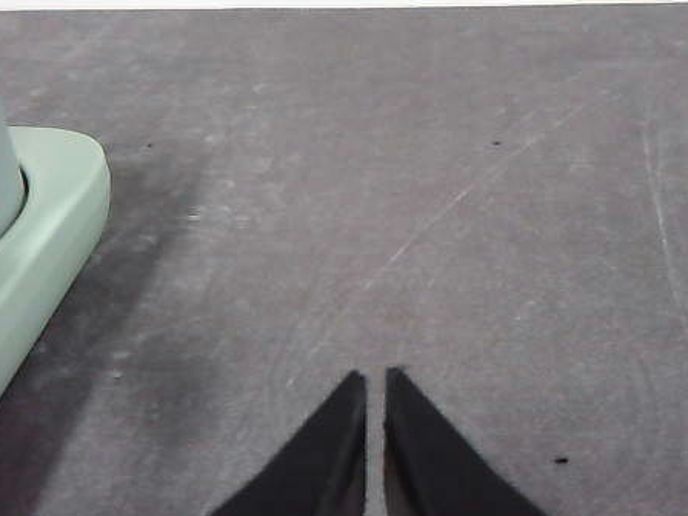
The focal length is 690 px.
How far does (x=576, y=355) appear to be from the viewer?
0.290 metres

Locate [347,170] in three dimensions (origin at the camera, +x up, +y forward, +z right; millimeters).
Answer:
(54, 420, 2)

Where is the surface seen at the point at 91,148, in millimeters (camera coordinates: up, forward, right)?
(52, 336, -120)

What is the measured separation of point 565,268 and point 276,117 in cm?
23.9

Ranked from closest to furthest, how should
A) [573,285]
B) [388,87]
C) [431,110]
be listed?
[573,285] → [431,110] → [388,87]

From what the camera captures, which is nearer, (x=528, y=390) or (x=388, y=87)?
(x=528, y=390)

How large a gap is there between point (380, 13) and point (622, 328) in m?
0.460

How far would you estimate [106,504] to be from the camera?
0.245 m

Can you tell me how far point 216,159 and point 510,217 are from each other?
0.612 ft

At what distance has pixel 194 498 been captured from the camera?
0.805 ft

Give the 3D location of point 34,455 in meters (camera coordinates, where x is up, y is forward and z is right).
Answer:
(-0.072, 0.262, -0.112)

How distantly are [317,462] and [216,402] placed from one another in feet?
0.648

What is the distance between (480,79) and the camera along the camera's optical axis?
20.63 inches

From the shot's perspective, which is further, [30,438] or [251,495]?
[30,438]

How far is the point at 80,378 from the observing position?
0.293 meters

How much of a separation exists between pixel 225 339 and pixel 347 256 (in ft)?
0.256

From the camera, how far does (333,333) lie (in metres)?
0.307

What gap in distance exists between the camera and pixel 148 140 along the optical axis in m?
0.462

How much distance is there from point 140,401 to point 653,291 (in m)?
0.231

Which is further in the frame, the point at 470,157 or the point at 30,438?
the point at 470,157

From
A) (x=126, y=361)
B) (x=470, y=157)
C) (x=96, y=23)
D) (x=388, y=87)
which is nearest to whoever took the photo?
(x=126, y=361)

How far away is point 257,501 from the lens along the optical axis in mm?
81

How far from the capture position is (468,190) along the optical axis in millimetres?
397
